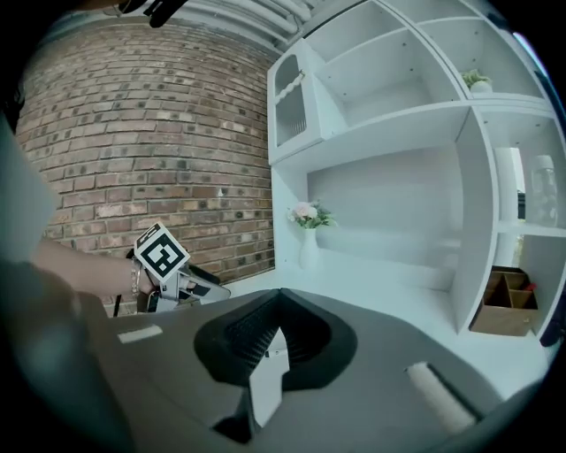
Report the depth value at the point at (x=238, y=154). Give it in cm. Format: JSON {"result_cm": 61.9}
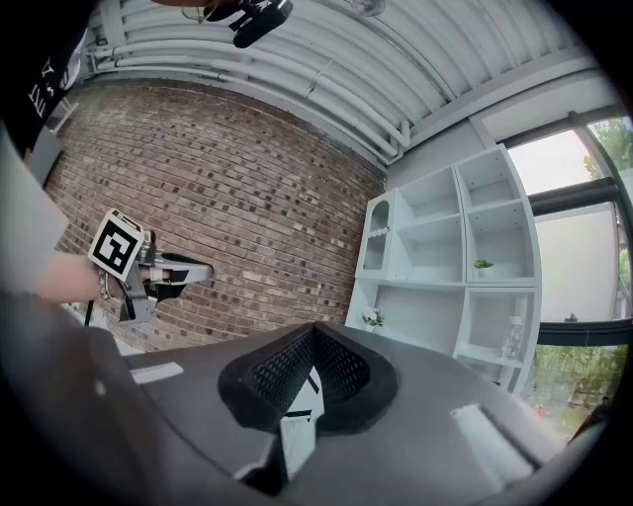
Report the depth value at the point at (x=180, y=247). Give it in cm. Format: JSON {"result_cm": 70.1}
